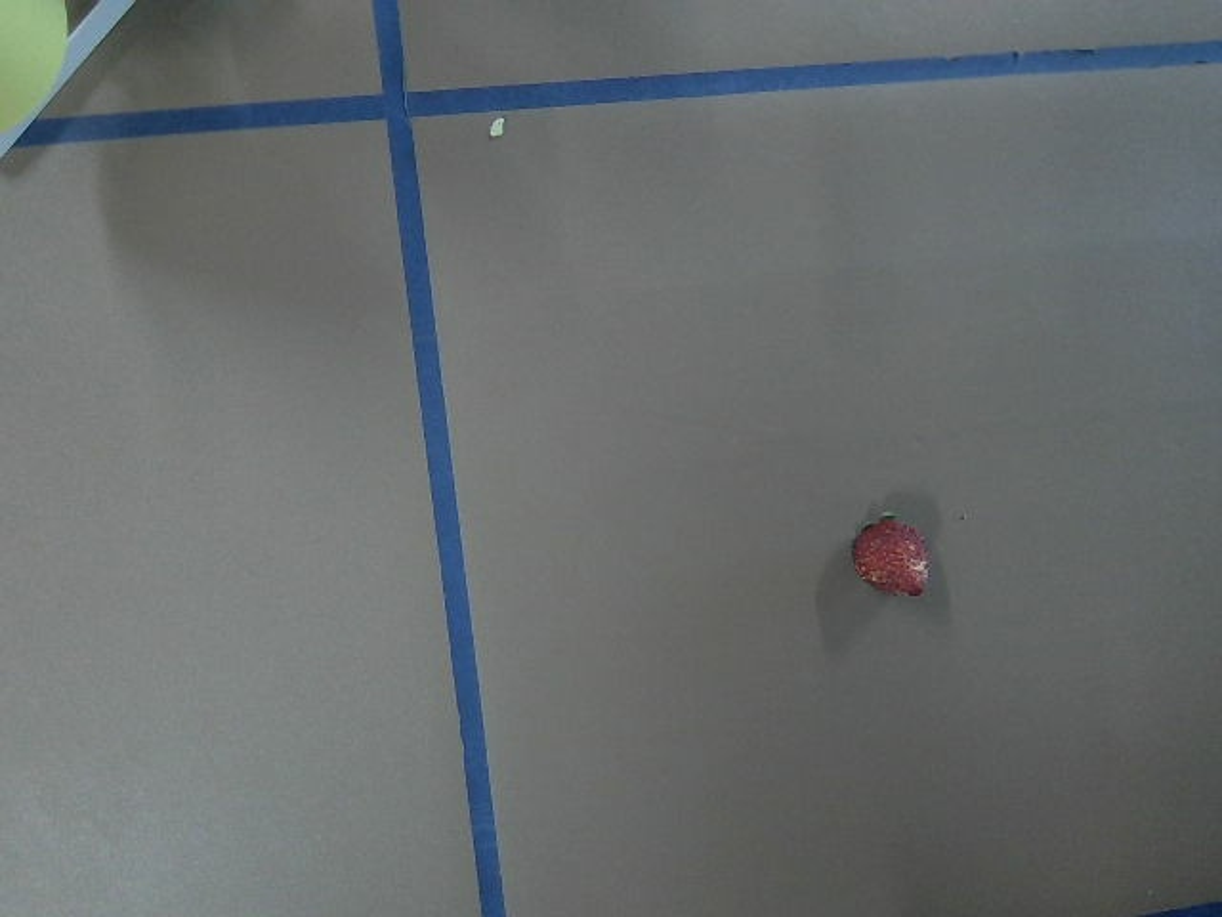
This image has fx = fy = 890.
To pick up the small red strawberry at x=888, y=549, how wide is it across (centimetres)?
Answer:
2.8 centimetres
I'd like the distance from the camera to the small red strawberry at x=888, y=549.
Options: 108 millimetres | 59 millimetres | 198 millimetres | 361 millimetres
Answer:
361 millimetres
